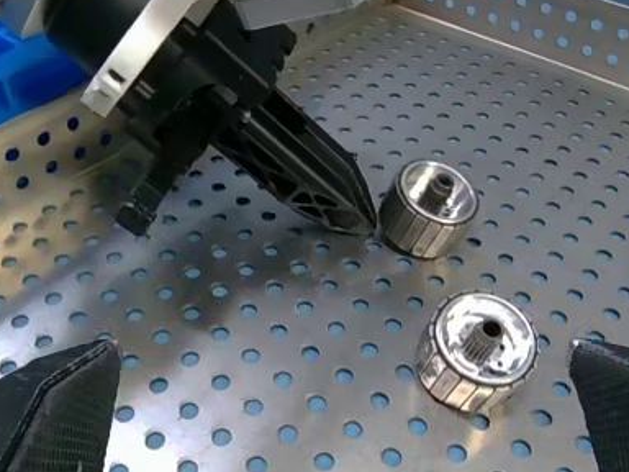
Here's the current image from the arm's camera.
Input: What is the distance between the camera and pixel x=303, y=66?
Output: 0.376 meters
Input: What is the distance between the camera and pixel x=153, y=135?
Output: 0.220 meters
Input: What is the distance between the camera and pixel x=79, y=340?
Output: 0.226 meters
